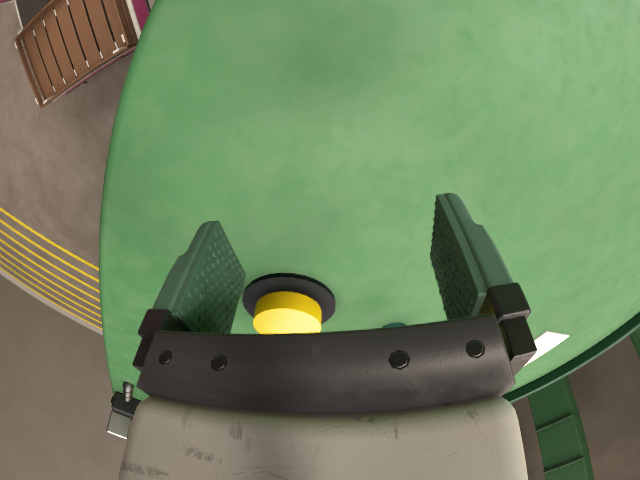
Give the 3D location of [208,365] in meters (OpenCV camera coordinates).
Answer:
(-0.028, 0.032, 0.064)

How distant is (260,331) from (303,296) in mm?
87

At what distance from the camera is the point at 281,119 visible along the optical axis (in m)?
0.246

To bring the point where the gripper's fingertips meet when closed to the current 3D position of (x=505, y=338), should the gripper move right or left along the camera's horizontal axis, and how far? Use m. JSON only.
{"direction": "right", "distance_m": 0.045}

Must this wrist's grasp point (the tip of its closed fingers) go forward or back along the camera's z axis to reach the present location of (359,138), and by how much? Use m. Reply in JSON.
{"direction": "forward", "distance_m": 0.128}

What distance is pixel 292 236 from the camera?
345 millimetres

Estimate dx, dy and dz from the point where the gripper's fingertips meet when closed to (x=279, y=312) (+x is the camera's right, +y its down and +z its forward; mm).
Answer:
(-58, 97, 243)

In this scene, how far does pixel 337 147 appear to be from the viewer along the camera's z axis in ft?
0.873

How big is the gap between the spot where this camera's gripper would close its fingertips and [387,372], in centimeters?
8.1

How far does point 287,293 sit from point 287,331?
0.054 m

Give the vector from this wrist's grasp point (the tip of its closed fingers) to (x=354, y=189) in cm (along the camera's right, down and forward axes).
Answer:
(3.2, -5.3, 16.7)

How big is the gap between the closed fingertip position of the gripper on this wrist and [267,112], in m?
0.167

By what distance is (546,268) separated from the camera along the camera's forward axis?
391mm

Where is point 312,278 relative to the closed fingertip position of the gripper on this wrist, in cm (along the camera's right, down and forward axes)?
(-1.4, 5.4, 26.5)

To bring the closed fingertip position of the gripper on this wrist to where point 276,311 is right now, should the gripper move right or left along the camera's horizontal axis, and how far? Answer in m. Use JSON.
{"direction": "left", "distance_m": 0.062}

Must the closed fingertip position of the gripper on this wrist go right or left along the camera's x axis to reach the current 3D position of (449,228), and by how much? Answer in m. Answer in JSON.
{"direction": "right", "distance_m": 0.043}

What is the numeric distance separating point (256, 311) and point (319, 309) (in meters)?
0.091

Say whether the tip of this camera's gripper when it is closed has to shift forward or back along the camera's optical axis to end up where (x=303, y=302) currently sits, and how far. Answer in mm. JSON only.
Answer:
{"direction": "forward", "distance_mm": 258}

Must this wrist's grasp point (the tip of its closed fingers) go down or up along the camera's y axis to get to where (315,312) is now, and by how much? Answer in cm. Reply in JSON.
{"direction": "down", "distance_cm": 10.2}

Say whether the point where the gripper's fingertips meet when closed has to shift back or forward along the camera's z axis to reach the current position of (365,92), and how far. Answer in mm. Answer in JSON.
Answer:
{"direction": "forward", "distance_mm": 97}
